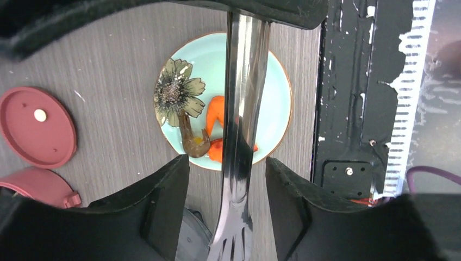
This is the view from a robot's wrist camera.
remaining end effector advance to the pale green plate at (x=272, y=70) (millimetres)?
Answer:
185 mm
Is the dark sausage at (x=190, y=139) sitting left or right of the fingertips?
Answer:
left
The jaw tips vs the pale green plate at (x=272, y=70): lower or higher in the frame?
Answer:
lower
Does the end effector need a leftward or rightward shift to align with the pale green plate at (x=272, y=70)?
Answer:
right
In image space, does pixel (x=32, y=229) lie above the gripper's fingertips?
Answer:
no
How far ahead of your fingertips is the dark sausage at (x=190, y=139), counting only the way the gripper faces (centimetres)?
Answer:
13.6 cm
